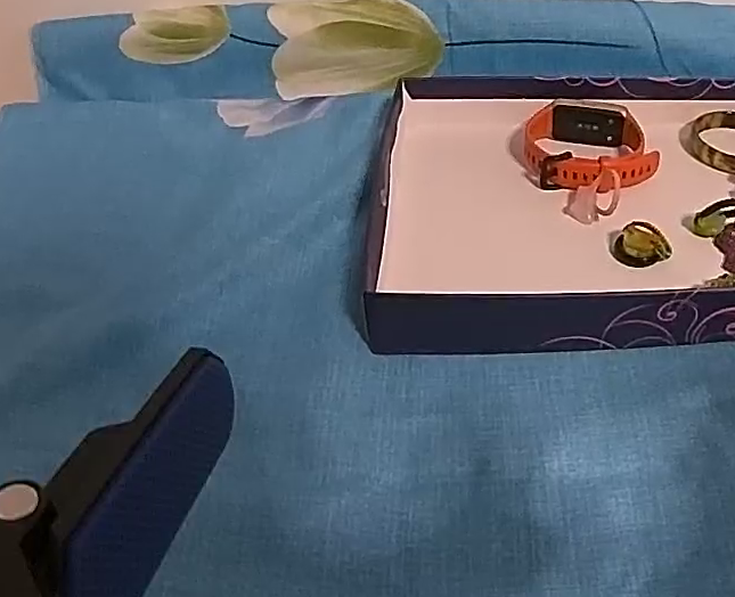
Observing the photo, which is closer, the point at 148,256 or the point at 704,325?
the point at 704,325

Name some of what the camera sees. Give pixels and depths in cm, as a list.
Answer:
- jewelry tray (691,318): 24.7 cm
- blue floral cloth (394,557): 21.0 cm

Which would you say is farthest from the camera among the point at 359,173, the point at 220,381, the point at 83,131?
the point at 83,131

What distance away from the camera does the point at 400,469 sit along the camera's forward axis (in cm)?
23.4

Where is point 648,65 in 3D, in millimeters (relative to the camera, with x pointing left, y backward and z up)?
(-194, -437, 159)

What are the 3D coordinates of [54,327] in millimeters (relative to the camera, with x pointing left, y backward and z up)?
(141, -293, -19)

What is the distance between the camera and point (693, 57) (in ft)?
1.409

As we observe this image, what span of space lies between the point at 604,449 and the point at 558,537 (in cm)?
3.9

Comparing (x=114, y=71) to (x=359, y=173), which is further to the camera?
(x=114, y=71)

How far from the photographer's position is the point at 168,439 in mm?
97

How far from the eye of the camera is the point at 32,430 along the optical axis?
25.3 centimetres

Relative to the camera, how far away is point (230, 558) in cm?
21.2

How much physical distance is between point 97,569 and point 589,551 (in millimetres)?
166

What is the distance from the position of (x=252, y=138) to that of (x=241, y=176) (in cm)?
4.3

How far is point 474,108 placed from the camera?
0.392 m

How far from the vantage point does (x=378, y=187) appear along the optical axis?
0.312 meters

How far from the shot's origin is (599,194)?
0.338 metres

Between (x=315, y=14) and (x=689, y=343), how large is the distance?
0.341m
